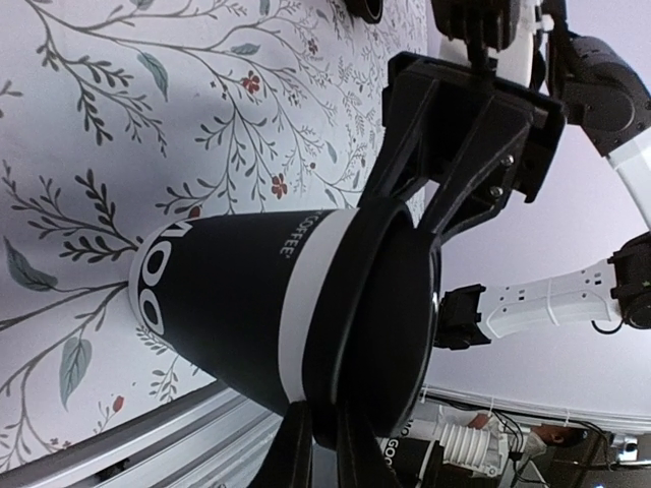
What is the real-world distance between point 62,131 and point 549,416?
2.872 feet

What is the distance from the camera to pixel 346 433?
2.89 inches

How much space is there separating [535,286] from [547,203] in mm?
293

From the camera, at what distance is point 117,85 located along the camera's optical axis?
122 mm

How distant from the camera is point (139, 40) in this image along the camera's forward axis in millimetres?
125

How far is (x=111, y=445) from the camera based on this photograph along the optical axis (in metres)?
0.128

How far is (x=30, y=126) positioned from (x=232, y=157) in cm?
11.6

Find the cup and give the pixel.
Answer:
[234,306]

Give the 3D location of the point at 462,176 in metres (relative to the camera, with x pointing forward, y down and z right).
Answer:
(0.129, -0.025, 0.055)

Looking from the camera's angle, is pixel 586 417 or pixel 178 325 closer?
pixel 178 325

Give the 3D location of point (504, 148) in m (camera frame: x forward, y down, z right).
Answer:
(0.127, -0.037, 0.075)

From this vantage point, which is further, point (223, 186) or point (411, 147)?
point (223, 186)

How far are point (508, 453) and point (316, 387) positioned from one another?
805 millimetres

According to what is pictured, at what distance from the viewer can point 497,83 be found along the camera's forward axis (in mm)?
147

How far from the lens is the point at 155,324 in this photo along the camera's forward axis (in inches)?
5.03

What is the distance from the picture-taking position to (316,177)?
0.281m

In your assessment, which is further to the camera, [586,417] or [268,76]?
[586,417]

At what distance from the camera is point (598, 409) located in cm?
53.2
